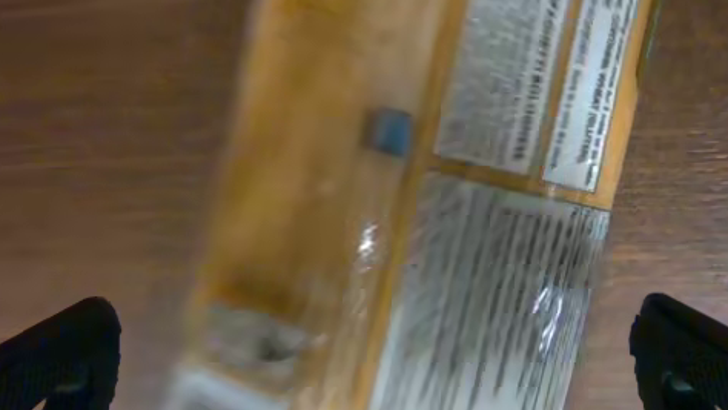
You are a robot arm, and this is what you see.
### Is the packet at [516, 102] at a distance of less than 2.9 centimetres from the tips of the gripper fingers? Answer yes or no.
No

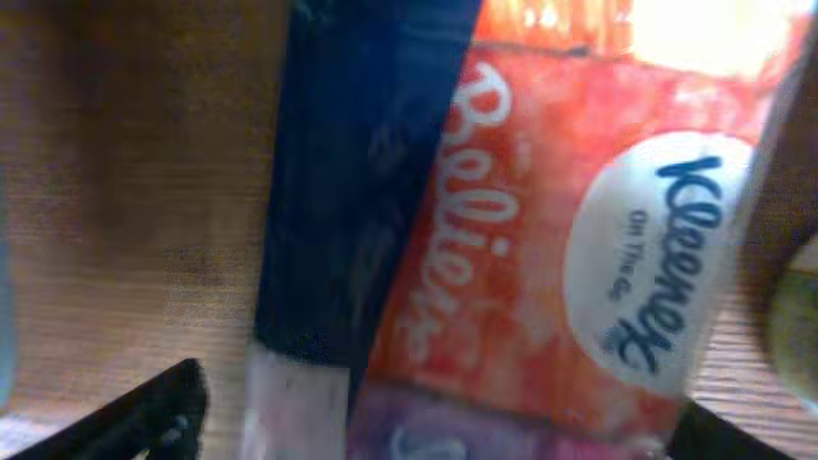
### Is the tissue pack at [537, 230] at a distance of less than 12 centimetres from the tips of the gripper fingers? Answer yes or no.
Yes

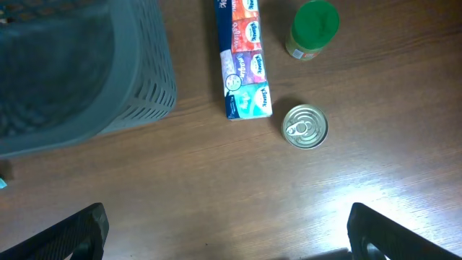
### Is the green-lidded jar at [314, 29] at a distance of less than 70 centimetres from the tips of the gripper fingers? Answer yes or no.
Yes

